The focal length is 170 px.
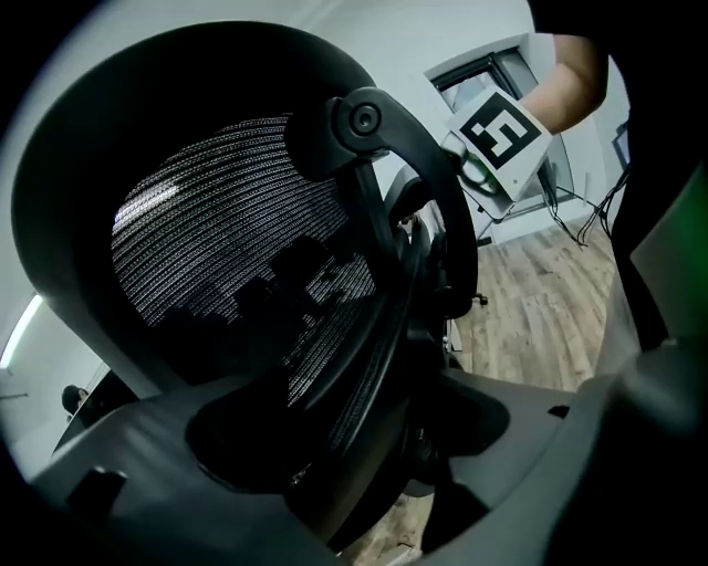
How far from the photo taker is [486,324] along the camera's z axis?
102.7 cm

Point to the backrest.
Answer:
(221, 254)

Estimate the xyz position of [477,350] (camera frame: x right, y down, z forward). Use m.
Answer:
(0.834, 0.461, 0.941)

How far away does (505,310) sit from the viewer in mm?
988

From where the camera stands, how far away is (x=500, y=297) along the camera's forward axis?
1.076 meters

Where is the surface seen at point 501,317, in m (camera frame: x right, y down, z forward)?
(1.069, 0.251, 0.971)

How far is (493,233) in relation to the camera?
1499mm

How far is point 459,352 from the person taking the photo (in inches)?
40.32

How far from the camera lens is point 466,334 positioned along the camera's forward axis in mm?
1088

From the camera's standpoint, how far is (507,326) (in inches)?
35.45

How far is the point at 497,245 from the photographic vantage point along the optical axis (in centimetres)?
146.9
